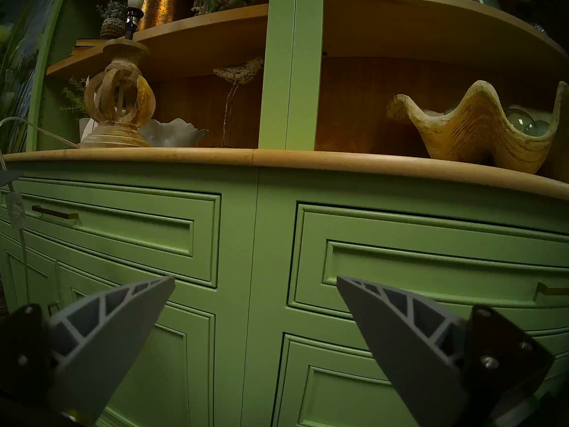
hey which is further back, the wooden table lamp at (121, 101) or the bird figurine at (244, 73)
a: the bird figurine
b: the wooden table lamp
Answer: a: the bird figurine
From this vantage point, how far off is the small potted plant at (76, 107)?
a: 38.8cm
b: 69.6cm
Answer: b: 69.6cm
